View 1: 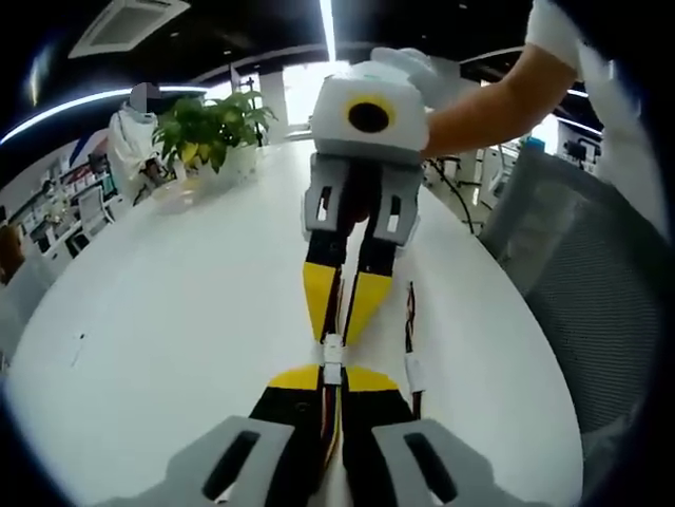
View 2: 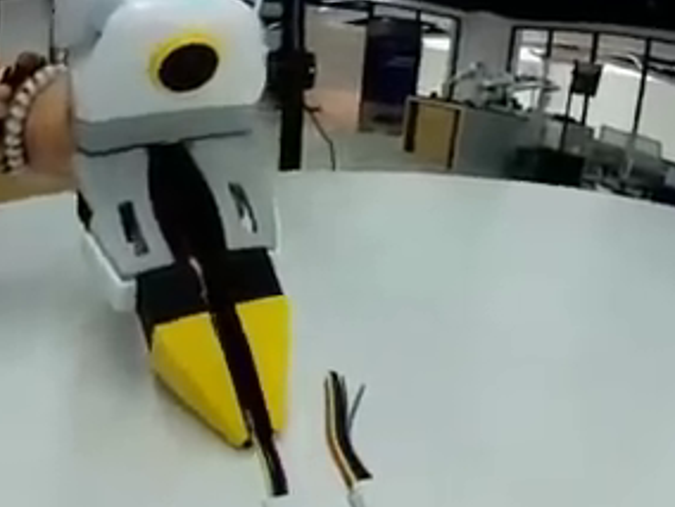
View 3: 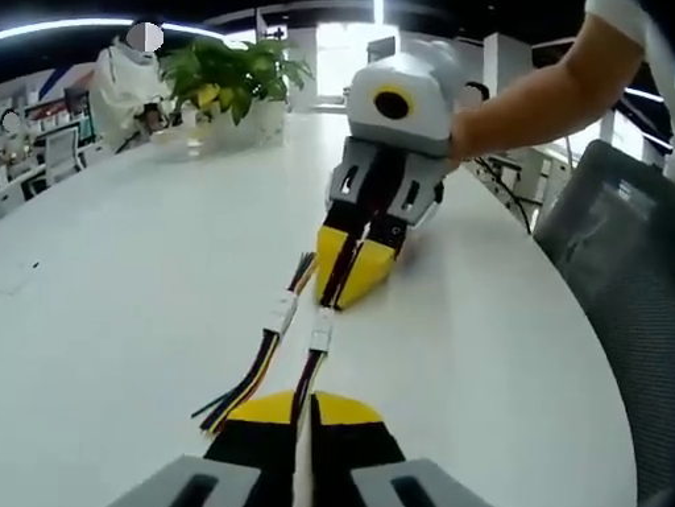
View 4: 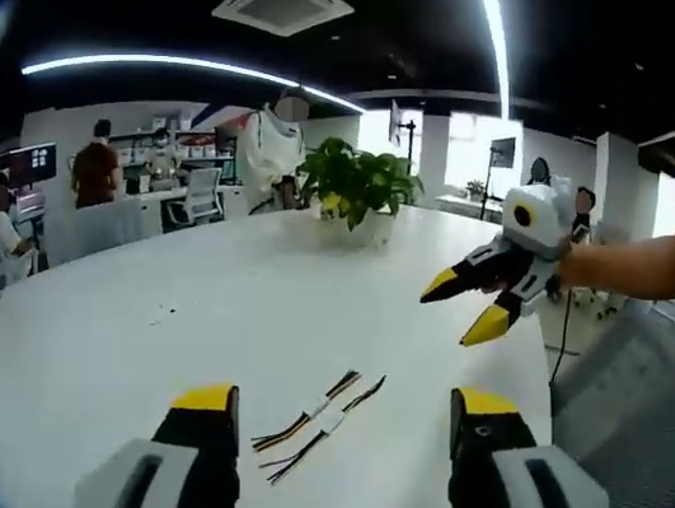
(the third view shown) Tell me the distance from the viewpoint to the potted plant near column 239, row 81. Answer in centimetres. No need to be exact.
Maybe 51 centimeters.
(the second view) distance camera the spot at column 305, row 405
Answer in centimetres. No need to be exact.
Estimated at 19 centimeters.
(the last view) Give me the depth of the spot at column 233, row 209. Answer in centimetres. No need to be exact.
Approximately 311 centimeters.
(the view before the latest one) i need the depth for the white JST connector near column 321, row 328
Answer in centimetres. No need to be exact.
About 16 centimeters from the camera.
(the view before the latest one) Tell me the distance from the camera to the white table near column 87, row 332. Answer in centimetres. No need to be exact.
It's about 13 centimeters away.
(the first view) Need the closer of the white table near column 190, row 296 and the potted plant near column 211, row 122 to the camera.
The nearer one is the white table.
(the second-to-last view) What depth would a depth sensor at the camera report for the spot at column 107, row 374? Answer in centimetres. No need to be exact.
Maybe 11 centimeters.
